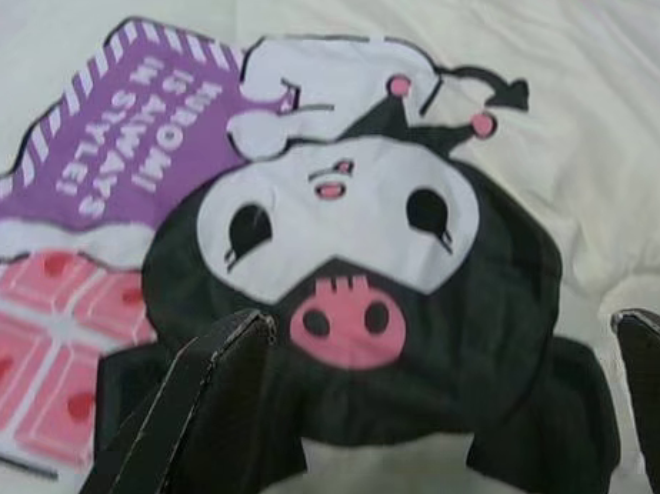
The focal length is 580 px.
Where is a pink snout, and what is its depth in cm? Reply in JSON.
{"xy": [352, 326], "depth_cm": 19.7}
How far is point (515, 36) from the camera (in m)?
0.272
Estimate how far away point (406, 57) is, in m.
0.260
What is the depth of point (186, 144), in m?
0.226
